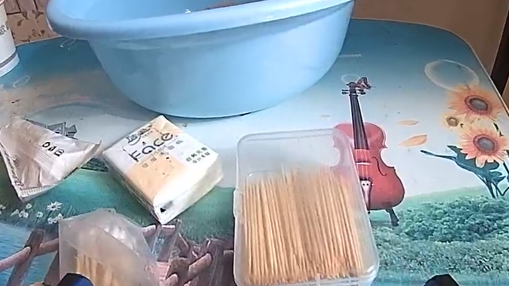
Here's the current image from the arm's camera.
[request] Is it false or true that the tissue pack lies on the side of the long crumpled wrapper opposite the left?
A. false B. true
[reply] B
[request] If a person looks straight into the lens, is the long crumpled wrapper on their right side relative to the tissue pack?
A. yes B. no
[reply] A
